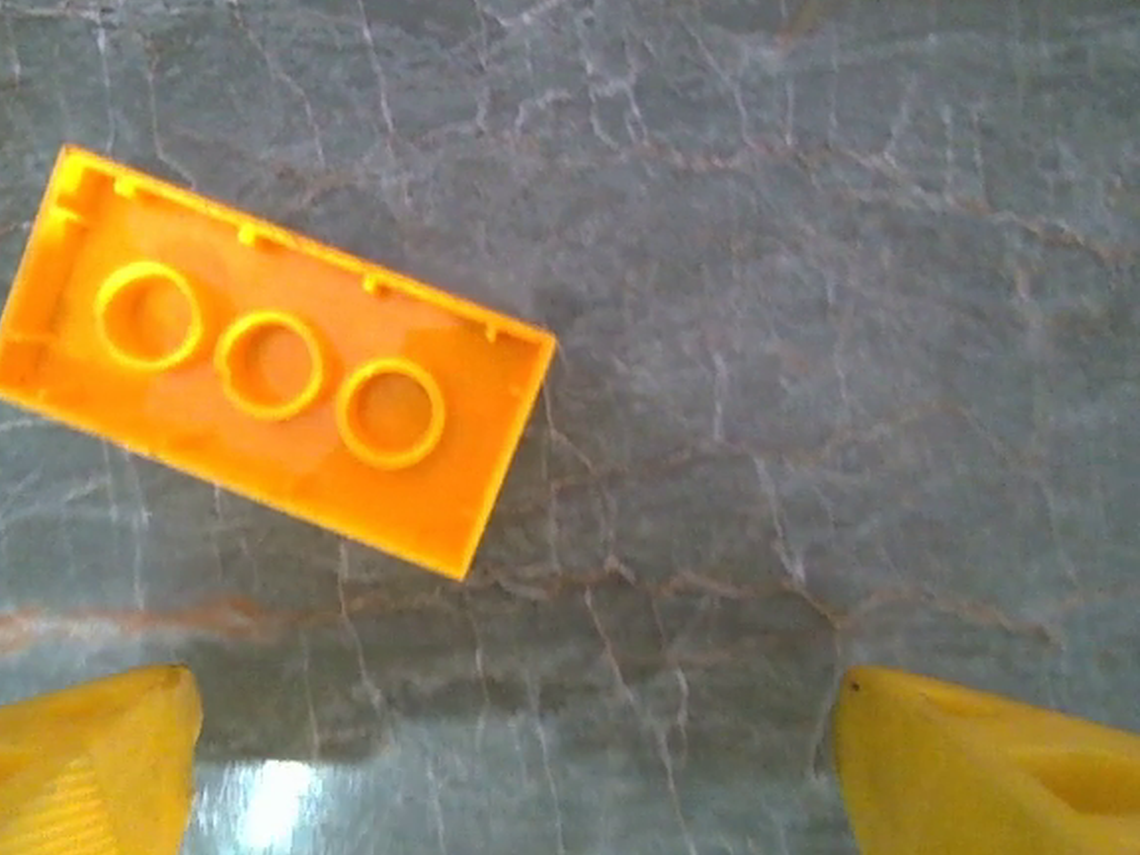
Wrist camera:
<question>What would the flat brick measure tip to tip? No need to be exact. Spell it out.</question>
<answer>six centimetres</answer>
<question>Ignore everything else; how wide is the flat brick? No need to be exact. Spell it out.</question>
<answer>three centimetres</answer>
<question>Depth of the flat brick from the viewer? No need to be exact. Spell it out.</question>
<answer>ten centimetres</answer>
